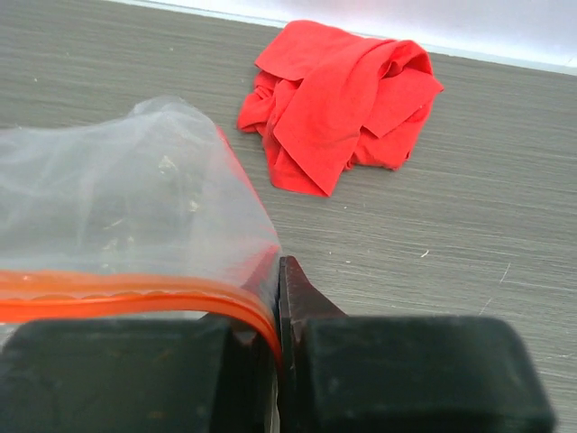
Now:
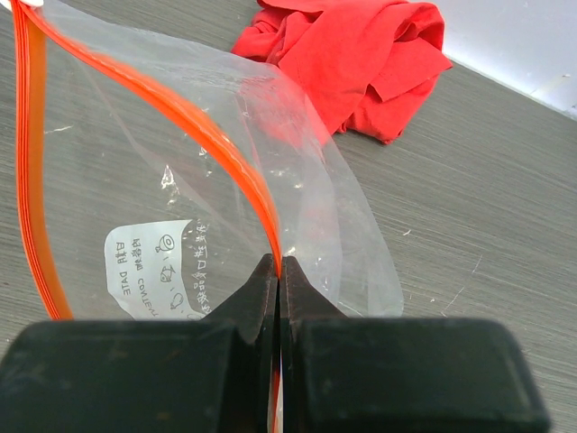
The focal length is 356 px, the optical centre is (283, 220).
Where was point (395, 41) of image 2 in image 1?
[381, 79]
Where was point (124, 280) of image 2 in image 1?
hidden
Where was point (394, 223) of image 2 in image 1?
[411, 246]
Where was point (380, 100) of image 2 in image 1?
[377, 137]
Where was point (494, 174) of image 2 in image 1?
[520, 172]
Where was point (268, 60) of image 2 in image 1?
[267, 126]
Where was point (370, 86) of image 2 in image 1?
[363, 127]
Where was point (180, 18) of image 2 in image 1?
[193, 97]
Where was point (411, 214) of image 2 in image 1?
[428, 234]
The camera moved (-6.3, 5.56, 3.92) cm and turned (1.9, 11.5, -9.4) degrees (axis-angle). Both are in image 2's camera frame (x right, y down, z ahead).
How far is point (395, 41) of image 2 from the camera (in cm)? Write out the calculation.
Same point in image 1: (381, 79)
Lens distortion: small
Corrected for the turn = (381, 79) rotated by (-1.9, -11.5, 9.4) degrees = (326, 109)
Parallax in x = 326 − 395 = -69 px
Pixels from centre = 326 − 283 = 43 px
Depth = (focal length × move right − pixels from centre × move ahead) ÷ parallax = (356 × (-6.3) − 43 × 3.92) ÷ (-69) = (-2242.8 − 168.56) ÷ (-69) = -2411.36 ÷ (-69) = 34.9 cm
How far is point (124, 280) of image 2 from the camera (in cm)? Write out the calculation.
Same point in image 1: hidden, so can't triangulate
Depth ≈ 27.0 cm
